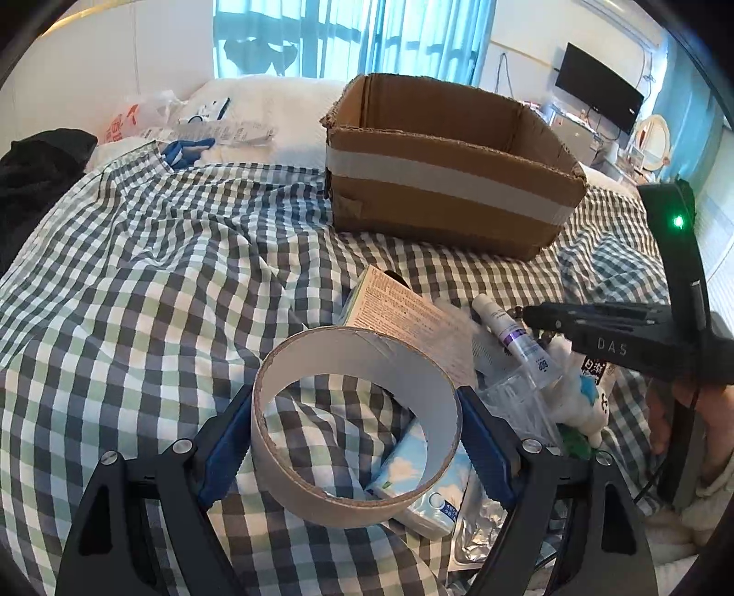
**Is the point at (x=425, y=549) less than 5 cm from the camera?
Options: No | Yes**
No

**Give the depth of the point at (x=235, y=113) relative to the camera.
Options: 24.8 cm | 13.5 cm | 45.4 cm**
45.4 cm

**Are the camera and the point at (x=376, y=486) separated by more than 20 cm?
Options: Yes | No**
No

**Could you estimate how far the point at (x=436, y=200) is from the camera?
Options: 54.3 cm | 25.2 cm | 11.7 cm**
25.2 cm

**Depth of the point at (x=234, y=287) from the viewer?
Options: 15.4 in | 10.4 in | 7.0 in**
7.0 in

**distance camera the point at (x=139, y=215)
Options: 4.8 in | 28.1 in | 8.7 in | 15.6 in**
8.7 in

